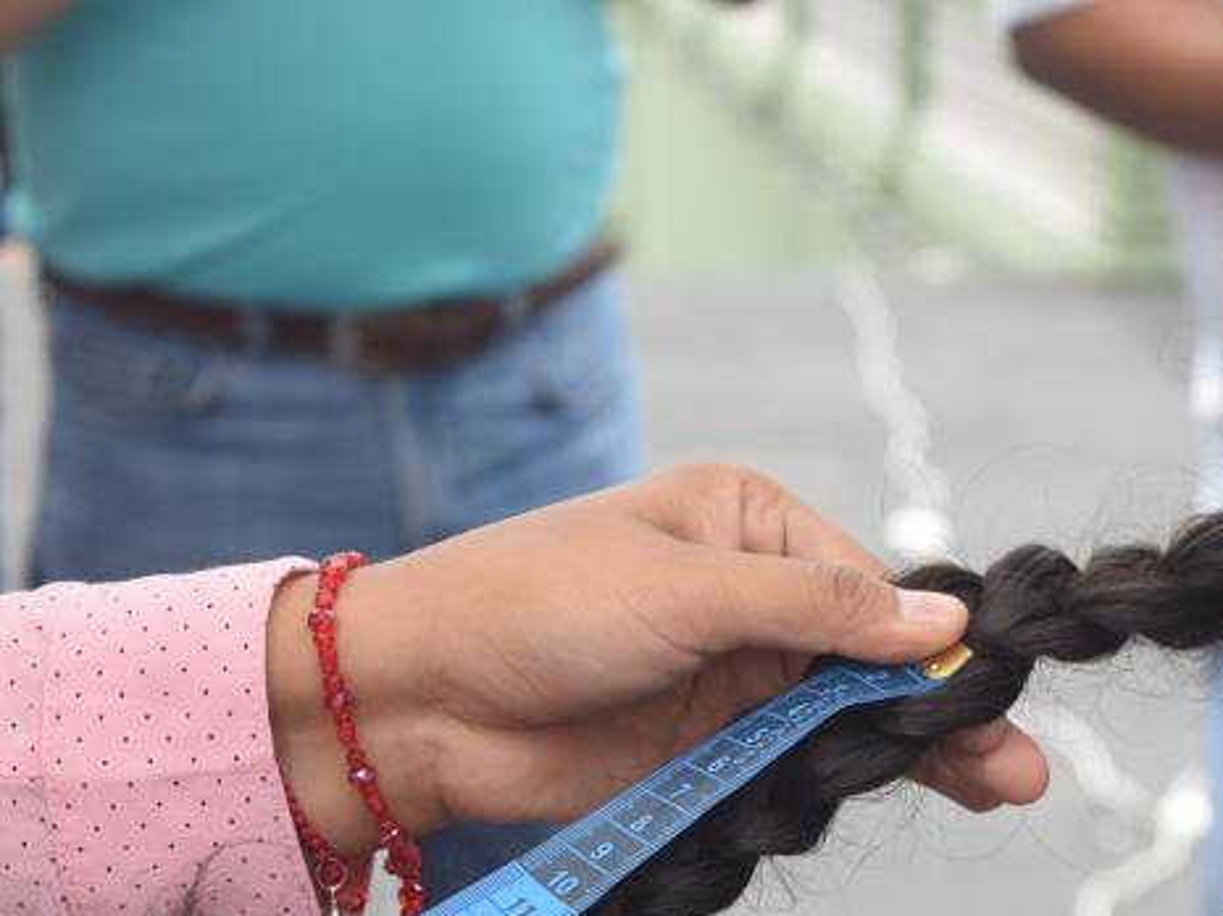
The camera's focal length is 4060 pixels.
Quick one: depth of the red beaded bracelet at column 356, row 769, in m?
0.811 metres.
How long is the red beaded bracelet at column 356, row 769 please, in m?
I make the red beaded bracelet at column 356, row 769 about 0.070 metres.
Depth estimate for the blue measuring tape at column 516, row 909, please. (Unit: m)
About 0.731 metres from the camera.
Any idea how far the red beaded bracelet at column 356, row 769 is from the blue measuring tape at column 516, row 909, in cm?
I'd say 9.3 centimetres.
